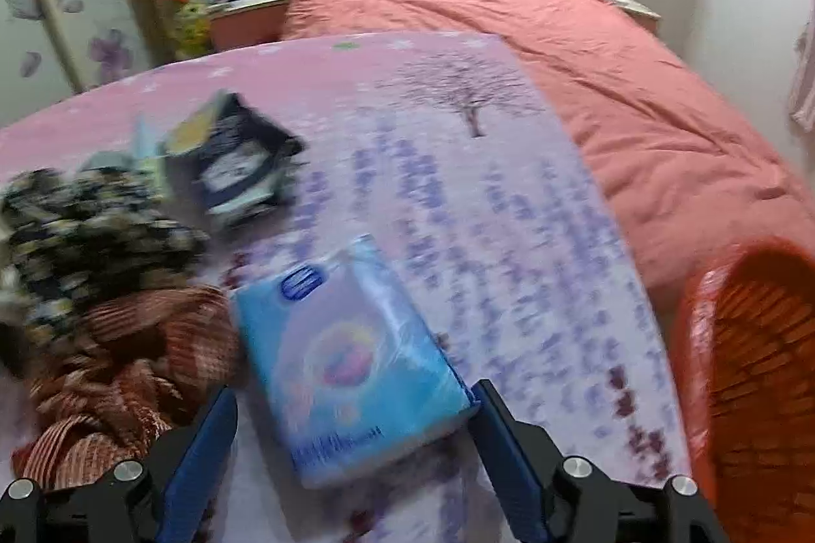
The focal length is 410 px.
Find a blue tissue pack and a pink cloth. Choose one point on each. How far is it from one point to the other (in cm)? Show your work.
Blue tissue pack: pixel (358, 381), depth ≈ 10.7 cm
Pink cloth: pixel (684, 173), depth ≈ 53.9 cm
Offset across the image ≈ 66.1 cm
Depth offset = 53.9 − 10.7 = 43.2 cm
Straight-line distance = √(offset across the image² + depth offset²) = √(66.1² + 43.2²) = 79.0 cm
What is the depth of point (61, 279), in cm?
11.4
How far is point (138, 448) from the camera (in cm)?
10.0
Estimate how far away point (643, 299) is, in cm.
13.7
